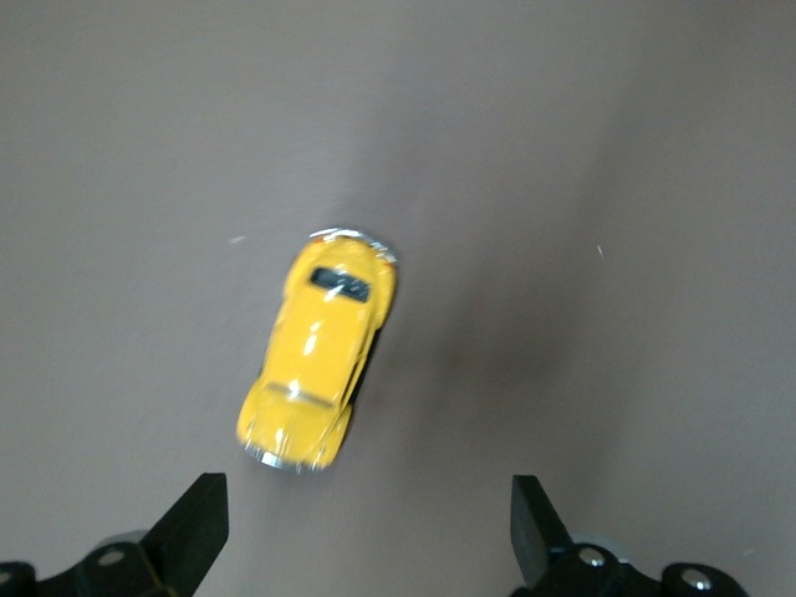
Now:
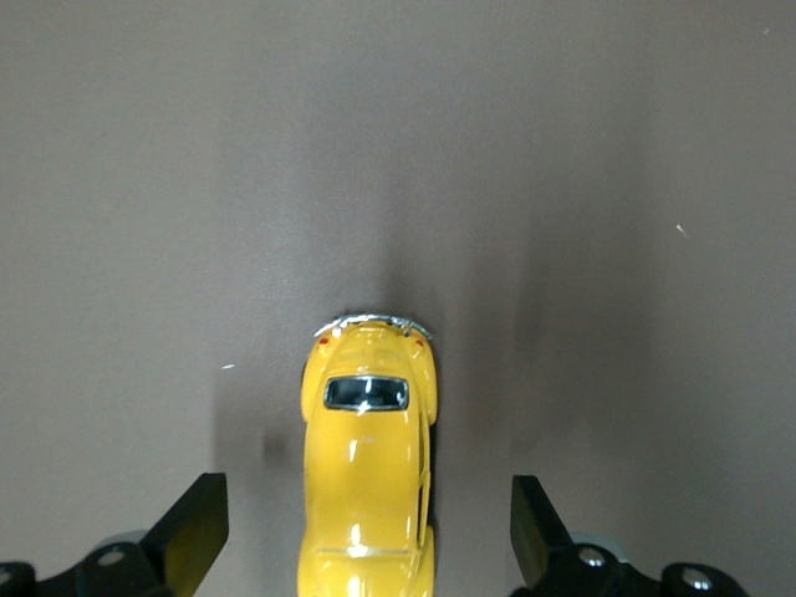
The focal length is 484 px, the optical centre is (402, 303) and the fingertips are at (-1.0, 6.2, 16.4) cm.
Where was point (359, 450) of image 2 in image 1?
[319, 321]
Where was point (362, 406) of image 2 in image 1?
[332, 291]
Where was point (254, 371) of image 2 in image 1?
[255, 249]
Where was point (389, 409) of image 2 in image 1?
[351, 300]
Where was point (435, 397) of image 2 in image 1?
[387, 309]
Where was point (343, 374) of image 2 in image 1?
[326, 266]
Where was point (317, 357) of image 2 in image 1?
[308, 251]
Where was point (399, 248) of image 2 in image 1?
[396, 194]
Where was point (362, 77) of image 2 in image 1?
[407, 59]
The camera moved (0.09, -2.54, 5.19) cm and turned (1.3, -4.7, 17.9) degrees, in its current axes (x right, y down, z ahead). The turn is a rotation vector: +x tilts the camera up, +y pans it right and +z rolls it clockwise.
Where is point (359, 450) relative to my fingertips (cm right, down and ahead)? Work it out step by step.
In image 1: (319, 321)
Lens distortion: small
Corrected for the turn = (319, 321) rotated by (-1.3, 4.7, -17.9) degrees = (370, 350)
Parallax in y = 350 - 450 = -100 px
Pixels from centre = 350 - 303 = 47 px
Depth = (focal length * move down - pixels from centre * move ahead) / parallax = (484 * (-2.54) - 47 * 5.19) / (-100) = (-1229.36 - 243.93) / (-100) = -1473.29 / (-100) = 14.7 cm
Right of the camera = (x - centre x) * depth / focal length = (359 - 402) * 14.7 / 484 = -1.3 cm
Down from the camera = (y - centre y) * depth / focal length = (450 - 303) * 14.7 / 484 = 4.5 cm
Offset = (right, down, depth) - fingertips = (-1.3, 4.5, 14.7) - (-1.0, 6.2, 16.4) = (-0.3, -1.7, -1.7) cm
If I closed now, would that point be between the fingertips? no
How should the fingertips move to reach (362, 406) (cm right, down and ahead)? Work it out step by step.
In image 1: (332, 291)
Lens distortion: small
Corrected for the turn = (332, 291) rotated by (-1.3, 4.7, -17.9) degrees = (373, 318)
Parallax in y = 318 - 406 = -88 px
Pixels from centre = 318 - 303 = 15 px
Depth = (focal length * move down - pixels from centre * move ahead) / parallax = (484 * (-2.54) - 15 * 5.19) / (-88) = (-1229.36 - 77.85) / (-88) = -1307.21 / (-88) = 14.9 cm
Right of the camera = (x - centre x) * depth / focal length = (362 - 402) * 14.9 / 484 = -1.2 cm
Down from the camera = (y - centre y) * depth / focal length = (406 - 303) * 14.9 / 484 = 3.2 cm
Offset = (right, down, depth) - fingertips = (-1.2, 3.2, 14.9) - (-1.0, 6.2, 16.4) = (-0.2, -3.0, -1.5) cm
If I closed now, would that point be between the fingertips? no
